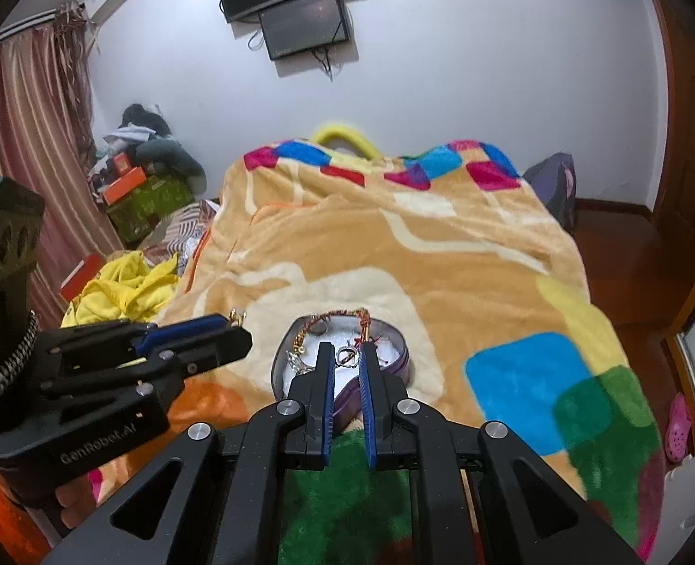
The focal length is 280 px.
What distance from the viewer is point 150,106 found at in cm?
126.4

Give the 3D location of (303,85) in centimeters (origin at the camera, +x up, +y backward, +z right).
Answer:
(98.3, -116.5, -21.3)

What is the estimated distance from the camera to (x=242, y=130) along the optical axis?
136.9 centimetres

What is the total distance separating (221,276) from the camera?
0.34 meters

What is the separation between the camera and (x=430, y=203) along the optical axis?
0.56m

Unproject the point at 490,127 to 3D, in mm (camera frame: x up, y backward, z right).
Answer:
(769, -1136, 716)

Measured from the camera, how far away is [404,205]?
1.810ft

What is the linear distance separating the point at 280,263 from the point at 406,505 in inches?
11.24

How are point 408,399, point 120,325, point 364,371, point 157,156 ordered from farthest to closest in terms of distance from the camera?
point 157,156 → point 120,325 → point 364,371 → point 408,399

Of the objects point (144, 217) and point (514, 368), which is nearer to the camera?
point (514, 368)

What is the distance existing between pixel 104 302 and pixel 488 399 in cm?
74.7

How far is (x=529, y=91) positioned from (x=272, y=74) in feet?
4.24

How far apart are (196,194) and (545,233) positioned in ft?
6.45

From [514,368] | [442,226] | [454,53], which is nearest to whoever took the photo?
[514,368]

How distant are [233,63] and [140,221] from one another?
1047 mm

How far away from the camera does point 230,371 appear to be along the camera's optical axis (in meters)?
0.23

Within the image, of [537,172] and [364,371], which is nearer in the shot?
[364,371]

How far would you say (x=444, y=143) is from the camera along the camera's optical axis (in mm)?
1255

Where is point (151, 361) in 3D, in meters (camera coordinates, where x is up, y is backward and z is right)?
(-0.033, -0.095, -0.082)

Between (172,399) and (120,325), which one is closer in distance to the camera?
(172,399)

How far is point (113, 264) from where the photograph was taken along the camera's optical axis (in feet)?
1.86

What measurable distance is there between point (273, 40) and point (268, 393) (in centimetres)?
145.2

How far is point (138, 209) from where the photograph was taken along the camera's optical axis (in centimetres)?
127.7
